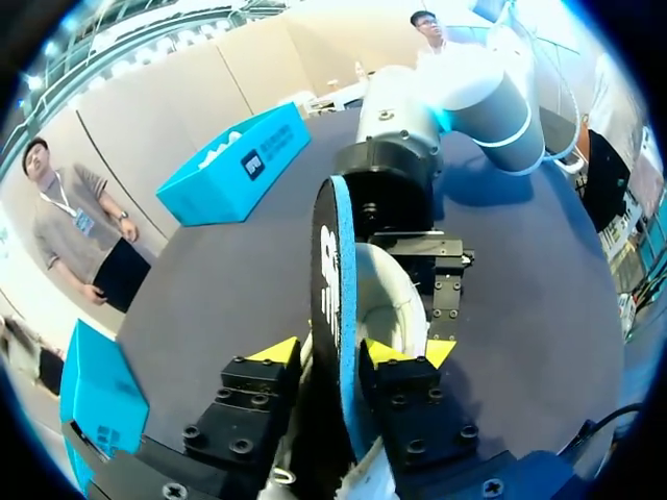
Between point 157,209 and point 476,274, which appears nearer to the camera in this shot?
point 476,274

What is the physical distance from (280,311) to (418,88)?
0.31m

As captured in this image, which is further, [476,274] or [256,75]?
[256,75]

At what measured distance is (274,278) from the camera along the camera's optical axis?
29.2 cm

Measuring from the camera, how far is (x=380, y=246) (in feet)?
0.54

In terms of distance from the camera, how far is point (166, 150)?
1.25m

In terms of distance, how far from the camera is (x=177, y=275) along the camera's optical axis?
0.39m

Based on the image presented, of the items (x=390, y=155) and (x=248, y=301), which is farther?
(x=248, y=301)

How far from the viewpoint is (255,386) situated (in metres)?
0.07

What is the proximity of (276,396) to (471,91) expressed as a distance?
26.5 cm

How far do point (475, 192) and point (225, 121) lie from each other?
2.25 meters

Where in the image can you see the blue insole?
[334, 261]

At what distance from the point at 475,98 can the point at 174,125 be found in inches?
81.56

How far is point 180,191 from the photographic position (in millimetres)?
390

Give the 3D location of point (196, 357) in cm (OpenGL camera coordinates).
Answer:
(-19.3, -14.7, -24.6)

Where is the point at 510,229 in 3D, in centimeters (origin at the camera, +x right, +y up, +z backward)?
(22.8, 3.2, -21.2)

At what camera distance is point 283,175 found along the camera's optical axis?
49.4 centimetres

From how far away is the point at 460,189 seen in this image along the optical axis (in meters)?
0.28
